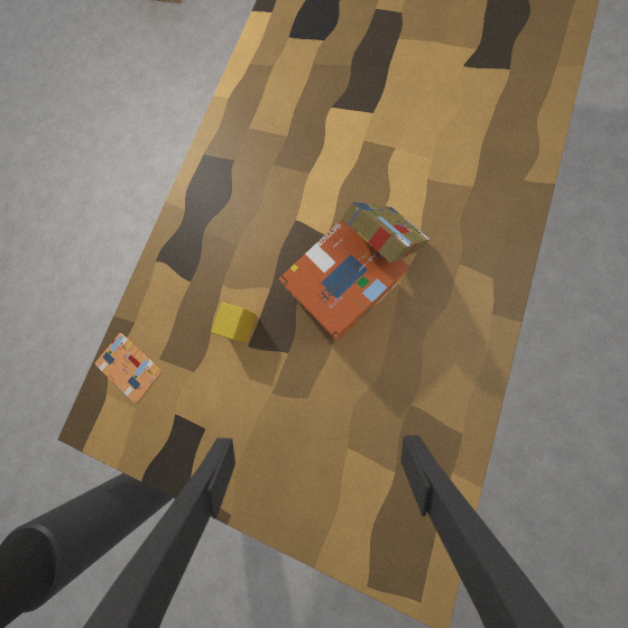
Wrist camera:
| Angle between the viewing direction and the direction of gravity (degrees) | 12 |
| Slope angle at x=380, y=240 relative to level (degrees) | 38 |
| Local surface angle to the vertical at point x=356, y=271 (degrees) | 90 |
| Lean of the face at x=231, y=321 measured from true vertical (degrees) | 89 |
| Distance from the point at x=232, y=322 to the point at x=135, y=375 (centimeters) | 16.9 |
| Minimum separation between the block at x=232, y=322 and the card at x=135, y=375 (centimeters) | 9.9 |
